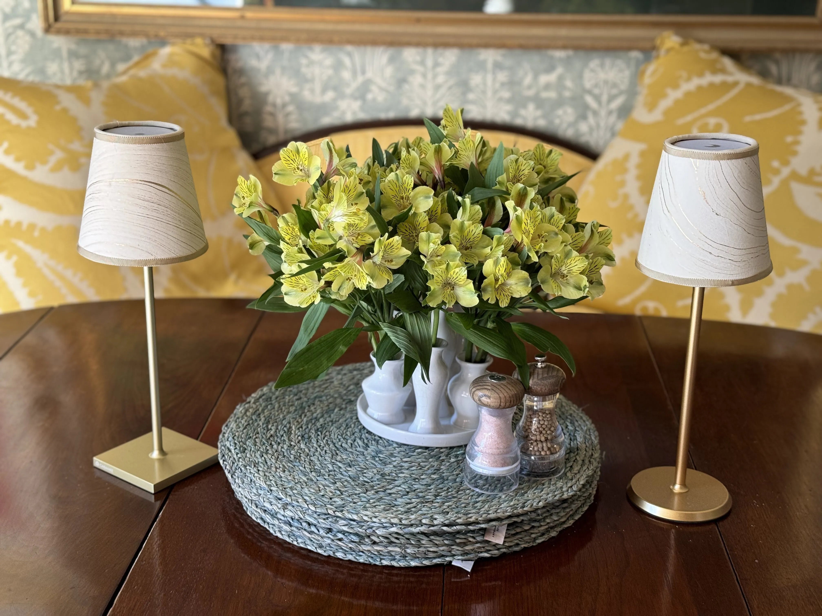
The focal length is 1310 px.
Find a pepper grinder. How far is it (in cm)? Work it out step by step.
Location: (542, 422)
Edge pixels: (540, 478), (543, 355)
Size in the image = sqrt((543 - 540)^2 + (478 - 355)^2) = 123 px
True size: about 12.4 cm
Distance = focal length * true size / size in the image = 1310 * 12.4 / 123 = 132.1 cm
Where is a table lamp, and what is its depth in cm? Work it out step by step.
Location: (700, 258)
Edge pixels: (677, 521), (713, 133)
Size in the image = sqrt((713 - 677)^2 + (521 - 133)^2) = 390 px
True size: about 36.8 cm
Distance = focal length * true size / size in the image = 1310 * 36.8 / 390 = 123.6 cm
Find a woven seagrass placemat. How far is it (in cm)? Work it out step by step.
Location: (386, 481)
Edge pixels: (222, 455), (580, 514)
Size in the image = sqrt((580 - 222)^2 + (514 - 455)^2) = 363 px
True size: about 35.8 cm
Distance = focal length * true size / size in the image = 1310 * 35.8 / 363 = 129.2 cm
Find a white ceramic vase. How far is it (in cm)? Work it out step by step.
Location: (448, 357)
Edge pixels: (447, 313), (447, 418)
Size in the image = 418 - 313 = 105 px
True size: about 11.2 cm
Distance = focal length * true size / size in the image = 1310 * 11.2 / 105 = 139.7 cm
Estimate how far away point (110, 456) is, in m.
1.388
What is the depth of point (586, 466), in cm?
133.2
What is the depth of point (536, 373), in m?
1.310
